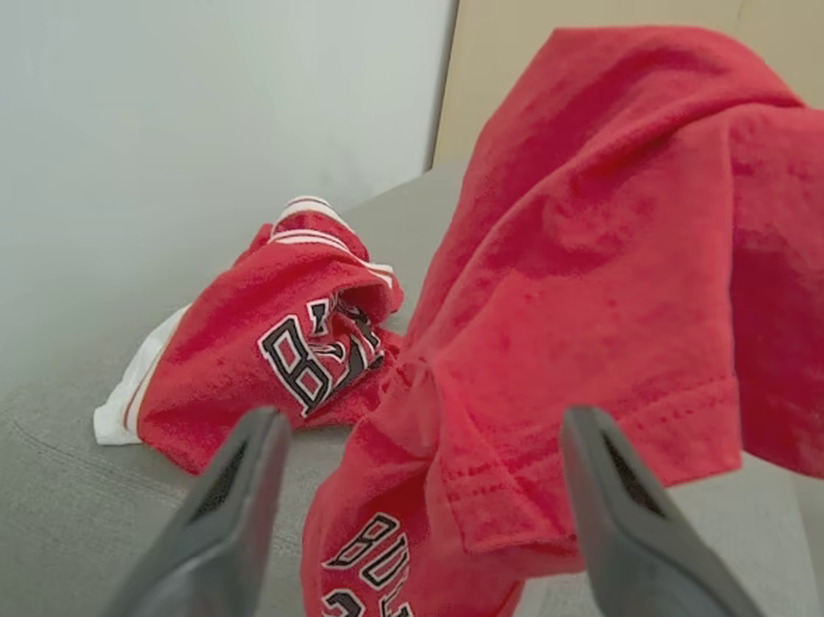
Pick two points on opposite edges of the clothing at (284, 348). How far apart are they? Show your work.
True span: about 16.1 cm
Opposite edges: (171, 458), (374, 262)
Span in pixels = sqrt((374 - 171)^2 + (458 - 262)^2) = 282 px
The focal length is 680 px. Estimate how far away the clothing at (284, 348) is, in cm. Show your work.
Distance = focal length * true span / span in pixels = 680 * 16.1 / 282 = 38.8 cm
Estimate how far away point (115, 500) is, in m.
0.396
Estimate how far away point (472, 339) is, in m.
0.177
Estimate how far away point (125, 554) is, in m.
0.391
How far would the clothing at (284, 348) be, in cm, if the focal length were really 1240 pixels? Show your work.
Distance = focal length * true span / span in pixels = 1240 * 16.1 / 282 = 70.8 cm
